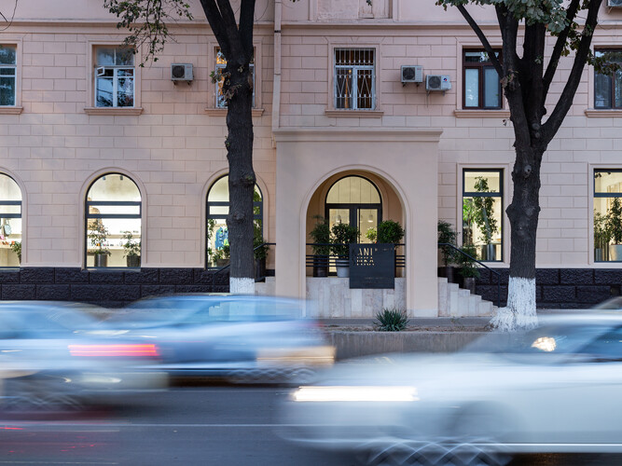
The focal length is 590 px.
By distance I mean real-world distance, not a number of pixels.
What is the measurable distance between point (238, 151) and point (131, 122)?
5.38m

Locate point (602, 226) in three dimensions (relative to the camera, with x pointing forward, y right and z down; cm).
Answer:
(1745, 856, -18)

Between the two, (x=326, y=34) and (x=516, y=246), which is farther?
(x=326, y=34)

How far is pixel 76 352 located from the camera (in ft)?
22.9

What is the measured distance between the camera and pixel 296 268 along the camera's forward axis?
15.6 metres

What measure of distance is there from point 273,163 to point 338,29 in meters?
4.38

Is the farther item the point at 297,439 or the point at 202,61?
the point at 202,61

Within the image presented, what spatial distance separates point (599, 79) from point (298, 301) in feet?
44.0

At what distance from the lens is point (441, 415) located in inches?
192

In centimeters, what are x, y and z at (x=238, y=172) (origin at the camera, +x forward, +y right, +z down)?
(1345, -166, -137)

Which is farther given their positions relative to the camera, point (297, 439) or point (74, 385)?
point (74, 385)

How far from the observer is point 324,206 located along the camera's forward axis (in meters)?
18.0

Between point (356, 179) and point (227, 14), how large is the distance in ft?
21.8

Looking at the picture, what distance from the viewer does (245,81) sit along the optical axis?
13.4 metres

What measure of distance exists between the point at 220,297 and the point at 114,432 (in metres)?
2.50

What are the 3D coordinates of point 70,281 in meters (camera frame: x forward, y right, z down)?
(17.10, -6.98, 1.42)

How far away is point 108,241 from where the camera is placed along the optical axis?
1744cm

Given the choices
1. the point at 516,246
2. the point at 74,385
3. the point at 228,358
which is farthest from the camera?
the point at 516,246

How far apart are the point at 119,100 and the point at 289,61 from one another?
16.9ft

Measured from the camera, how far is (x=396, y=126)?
54.7 ft

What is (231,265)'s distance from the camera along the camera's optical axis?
531 inches

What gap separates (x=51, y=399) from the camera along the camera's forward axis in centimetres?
682

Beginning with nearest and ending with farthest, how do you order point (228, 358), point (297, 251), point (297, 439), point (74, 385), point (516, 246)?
point (297, 439) < point (74, 385) < point (228, 358) < point (516, 246) < point (297, 251)
